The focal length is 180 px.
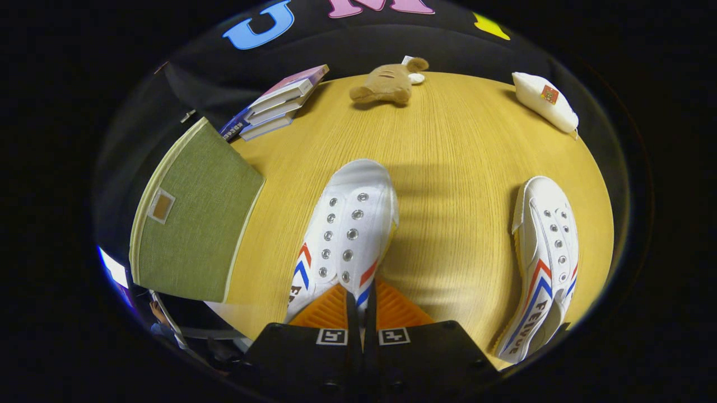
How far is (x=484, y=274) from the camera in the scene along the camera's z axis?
140 millimetres

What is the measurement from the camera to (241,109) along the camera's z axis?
713 mm

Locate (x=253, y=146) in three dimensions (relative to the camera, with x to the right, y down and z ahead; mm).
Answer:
(-292, -188, 401)

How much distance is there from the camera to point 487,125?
234 mm

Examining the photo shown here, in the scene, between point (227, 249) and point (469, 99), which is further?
point (469, 99)

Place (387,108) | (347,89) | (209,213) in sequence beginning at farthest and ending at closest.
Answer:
(347,89), (387,108), (209,213)

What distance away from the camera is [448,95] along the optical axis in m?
0.31

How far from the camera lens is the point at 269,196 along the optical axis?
0.28 metres

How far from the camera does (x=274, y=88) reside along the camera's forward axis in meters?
0.37

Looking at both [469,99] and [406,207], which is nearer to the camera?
[406,207]

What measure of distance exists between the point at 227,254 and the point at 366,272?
0.24 meters

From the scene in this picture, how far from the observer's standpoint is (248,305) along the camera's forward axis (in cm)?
18.9

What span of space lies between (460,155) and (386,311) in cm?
23.1

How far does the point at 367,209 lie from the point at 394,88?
12.19 inches

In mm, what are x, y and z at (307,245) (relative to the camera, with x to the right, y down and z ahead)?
(-48, 36, 149)

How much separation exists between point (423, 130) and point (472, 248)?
21.7 centimetres

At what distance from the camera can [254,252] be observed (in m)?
0.23
